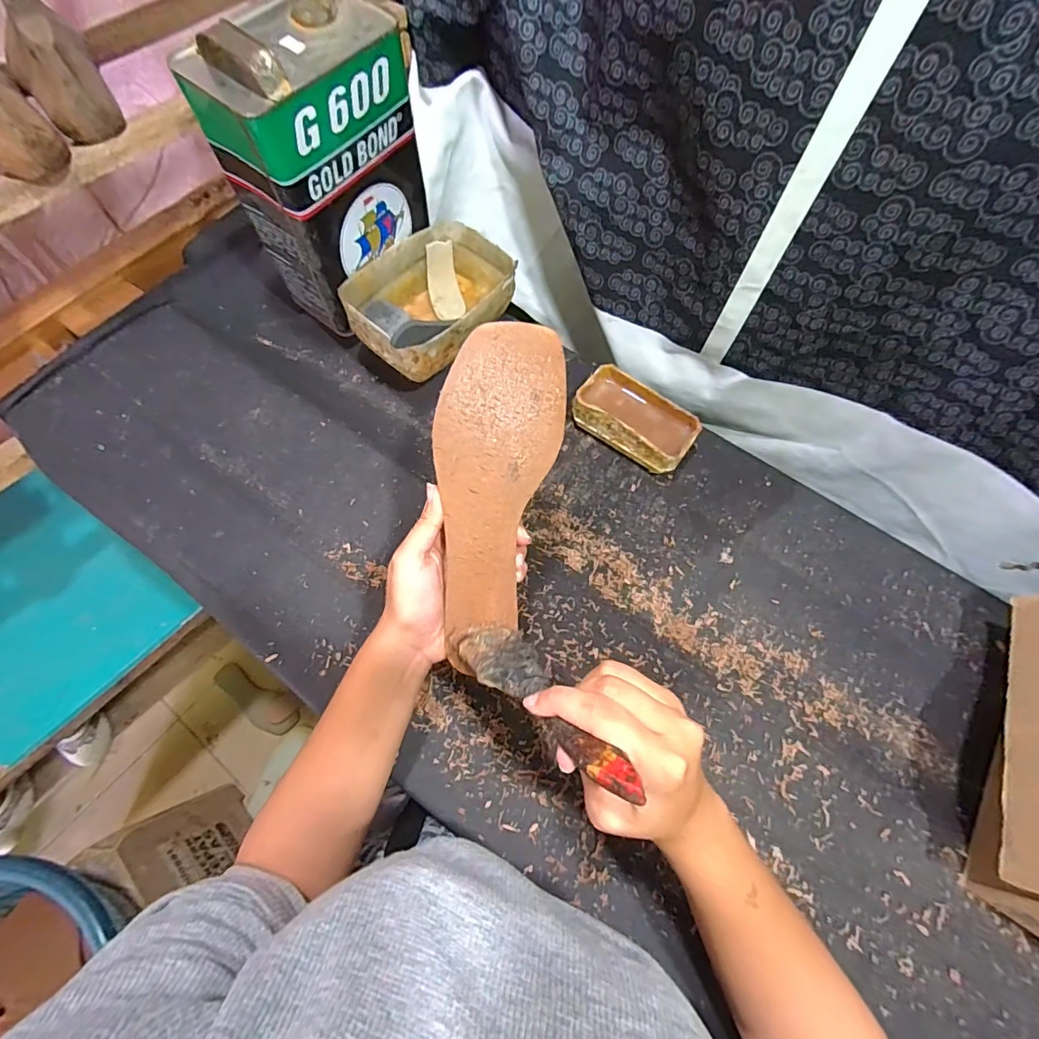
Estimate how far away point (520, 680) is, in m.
0.26
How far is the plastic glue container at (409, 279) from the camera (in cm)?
54.4
